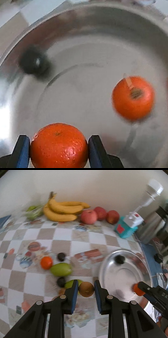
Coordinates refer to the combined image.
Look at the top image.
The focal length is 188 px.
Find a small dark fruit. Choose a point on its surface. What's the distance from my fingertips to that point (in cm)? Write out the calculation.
Where the fingertips would meet: at (58, 144), depth ≈ 12.9 cm
Small dark fruit: at (32, 63), depth ≈ 21.3 cm
Forward = object depth - fingertip depth = 21.3 - 12.9 = 8.4 cm
Right of the fingertips ≈ -2.9 cm
Down from the fingertips ≈ -7.0 cm
Total distance = √(forward² + right² + down²) = √(8.4² + (-2.9)² + (-7.0)²) = 11.3 cm
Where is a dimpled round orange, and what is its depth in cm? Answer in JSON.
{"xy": [59, 151], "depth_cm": 10.5}
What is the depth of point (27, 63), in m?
0.22
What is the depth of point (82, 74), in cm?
20.0
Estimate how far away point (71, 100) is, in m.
0.20
